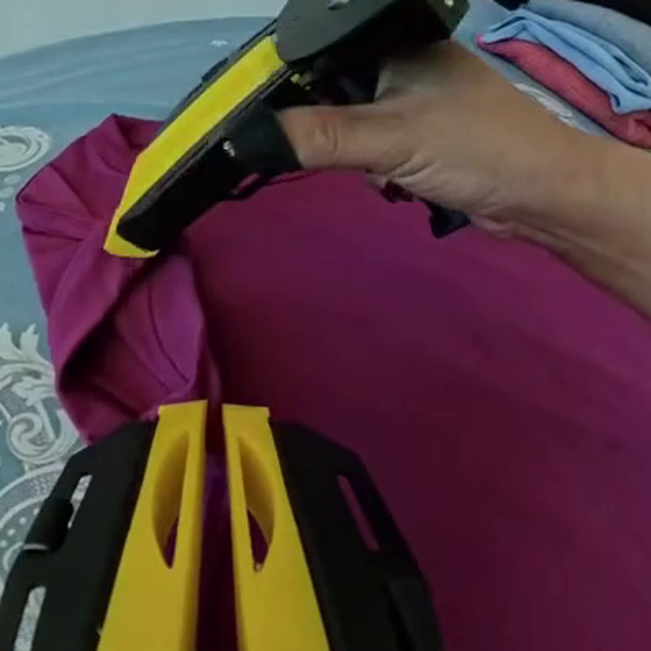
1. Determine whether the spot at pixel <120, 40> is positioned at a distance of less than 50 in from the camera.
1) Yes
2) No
1
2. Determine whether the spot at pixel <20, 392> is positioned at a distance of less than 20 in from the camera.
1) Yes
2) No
1
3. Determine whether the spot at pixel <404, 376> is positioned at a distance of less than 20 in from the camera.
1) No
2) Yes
2
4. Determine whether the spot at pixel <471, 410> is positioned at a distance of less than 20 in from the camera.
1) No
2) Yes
2
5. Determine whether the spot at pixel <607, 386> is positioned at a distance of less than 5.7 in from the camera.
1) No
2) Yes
1
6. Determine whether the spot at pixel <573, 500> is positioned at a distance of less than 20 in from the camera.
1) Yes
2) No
1
